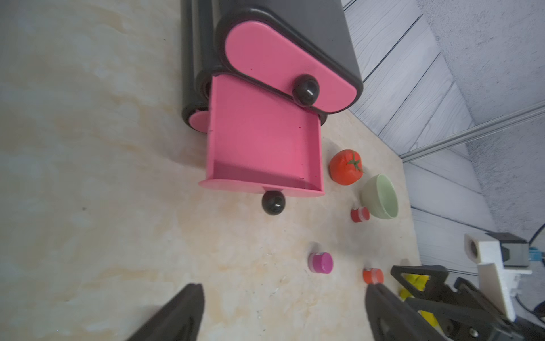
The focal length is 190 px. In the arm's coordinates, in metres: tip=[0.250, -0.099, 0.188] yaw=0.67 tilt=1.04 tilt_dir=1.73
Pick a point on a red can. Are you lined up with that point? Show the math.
Red can: pixel (359, 214)
Where the gripper would land, going straight down: (180, 272)
Error right in the image ≈ 0.384 m
Error up in the image ≈ 0.109 m
Image right, in the arm's axes = (cos(yaw), sin(yaw)) = (cos(0.67), sin(0.67)) = (0.784, 0.621)
Image up, in the arm's axes = (-sin(yaw), cos(yaw)) = (-0.621, 0.784)
Move = error right × image right + error up × image up = 0.384 × (0.784, 0.621) + 0.109 × (-0.621, 0.784) = (0.233, 0.324) m
Goal = tip + move = (0.250, -0.099) + (0.233, 0.324) = (0.483, 0.225) m
Length of the move = √(0.233² + 0.324²) = 0.399 m
Lined up (within 0.02 m)? 0.399 ≥ 0.02, so no
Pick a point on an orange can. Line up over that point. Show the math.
Orange can: pixel (372, 275)
Where the gripper would land, going straight down: (180, 272)
Error right in the image ≈ 0.394 m
Error up in the image ≈ -0.018 m
Image right, in the arm's axes = (cos(yaw), sin(yaw)) = (cos(0.67), sin(0.67)) = (0.784, 0.621)
Image up, in the arm's axes = (-sin(yaw), cos(yaw)) = (-0.621, 0.784)
Move = error right × image right + error up × image up = 0.394 × (0.784, 0.621) + (-0.018) × (-0.621, 0.784) = (0.320, 0.231) m
Goal = tip + move = (0.250, -0.099) + (0.320, 0.231) = (0.570, 0.132) m
Length of the move = √(0.320² + 0.231²) = 0.395 m
Lined up to begin with (within 0.02 m)? 0.395 ≥ 0.02, so no
